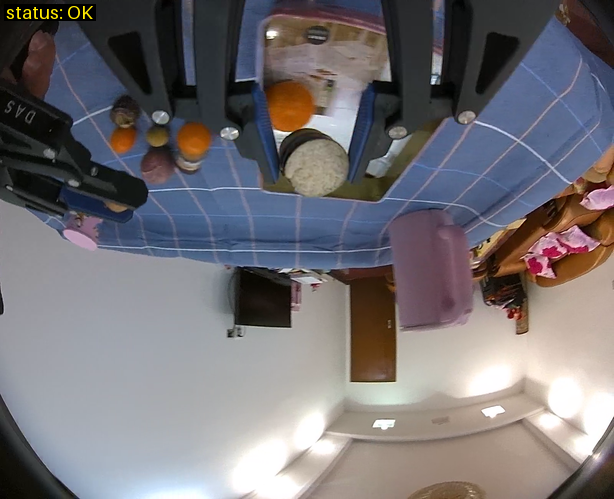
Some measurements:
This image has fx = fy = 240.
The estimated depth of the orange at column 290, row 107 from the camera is 16.7cm.
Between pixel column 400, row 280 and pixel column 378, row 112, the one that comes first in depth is pixel column 378, row 112.
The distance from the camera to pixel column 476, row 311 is 329.4cm.
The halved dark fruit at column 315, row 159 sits 10.8cm from the camera.
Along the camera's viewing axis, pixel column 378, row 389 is 362.3cm out.
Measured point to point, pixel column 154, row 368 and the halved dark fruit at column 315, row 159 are 150.8cm apart.
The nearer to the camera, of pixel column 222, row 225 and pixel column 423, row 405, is pixel column 222, row 225.
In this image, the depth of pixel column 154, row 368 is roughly 97.2cm.
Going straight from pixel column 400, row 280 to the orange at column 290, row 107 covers 35.2cm.
